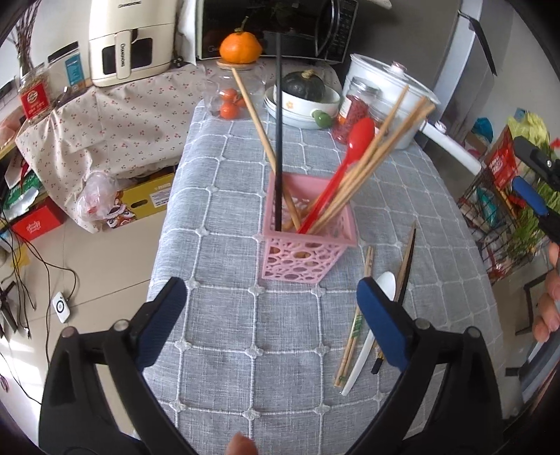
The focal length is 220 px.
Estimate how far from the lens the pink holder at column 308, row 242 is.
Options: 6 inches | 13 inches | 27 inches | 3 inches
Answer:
6 inches
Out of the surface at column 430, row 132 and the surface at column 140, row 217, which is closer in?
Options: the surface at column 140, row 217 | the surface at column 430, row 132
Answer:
the surface at column 430, row 132
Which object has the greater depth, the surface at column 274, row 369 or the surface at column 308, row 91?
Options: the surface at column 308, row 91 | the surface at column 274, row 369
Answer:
the surface at column 308, row 91
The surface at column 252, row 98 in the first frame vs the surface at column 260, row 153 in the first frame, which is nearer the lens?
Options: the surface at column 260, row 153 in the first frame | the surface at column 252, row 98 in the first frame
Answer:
the surface at column 260, row 153 in the first frame
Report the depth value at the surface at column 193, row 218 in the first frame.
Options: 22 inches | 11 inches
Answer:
11 inches
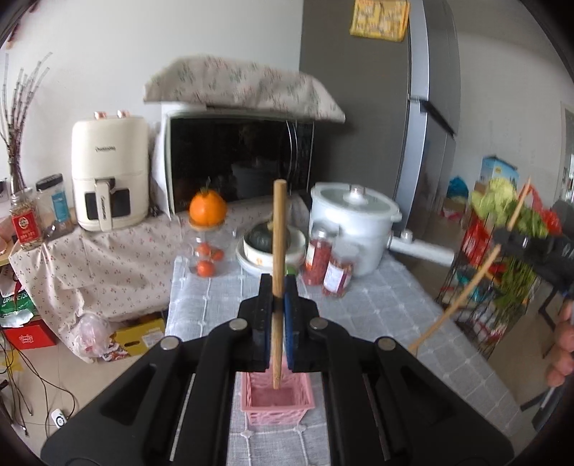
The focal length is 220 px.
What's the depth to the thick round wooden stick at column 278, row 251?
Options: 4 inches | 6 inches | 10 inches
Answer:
4 inches
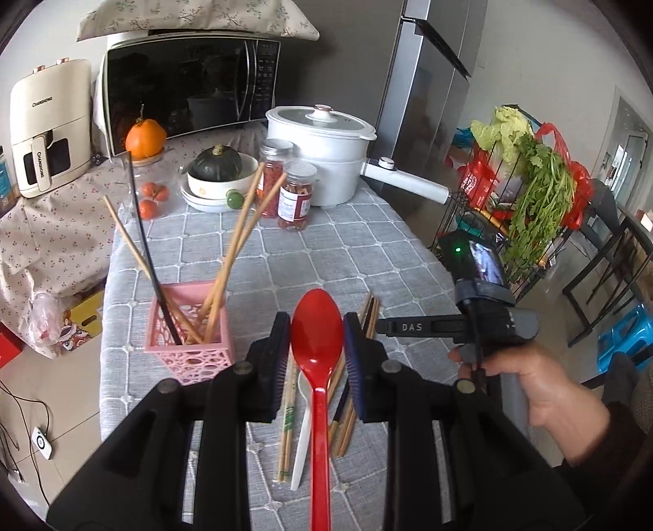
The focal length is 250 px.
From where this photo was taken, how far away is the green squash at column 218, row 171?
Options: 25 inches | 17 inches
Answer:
17 inches
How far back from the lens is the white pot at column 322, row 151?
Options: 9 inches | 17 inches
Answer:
17 inches
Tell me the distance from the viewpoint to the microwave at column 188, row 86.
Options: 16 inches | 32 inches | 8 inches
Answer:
16 inches
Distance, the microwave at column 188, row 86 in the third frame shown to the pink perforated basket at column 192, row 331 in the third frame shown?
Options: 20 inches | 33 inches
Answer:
20 inches
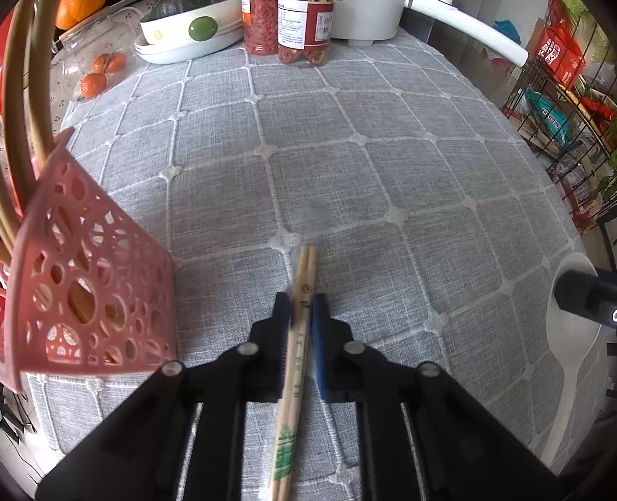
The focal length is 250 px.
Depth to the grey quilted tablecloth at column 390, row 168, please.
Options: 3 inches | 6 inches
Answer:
6 inches
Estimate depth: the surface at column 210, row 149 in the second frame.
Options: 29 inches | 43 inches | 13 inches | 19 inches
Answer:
19 inches
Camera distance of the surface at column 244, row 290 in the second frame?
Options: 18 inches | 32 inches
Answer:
18 inches
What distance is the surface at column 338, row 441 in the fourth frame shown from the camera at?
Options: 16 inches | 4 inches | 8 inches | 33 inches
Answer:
4 inches
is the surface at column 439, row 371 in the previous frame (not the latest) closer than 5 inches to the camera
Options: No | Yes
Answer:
No
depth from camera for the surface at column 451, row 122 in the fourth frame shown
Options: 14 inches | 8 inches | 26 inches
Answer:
8 inches
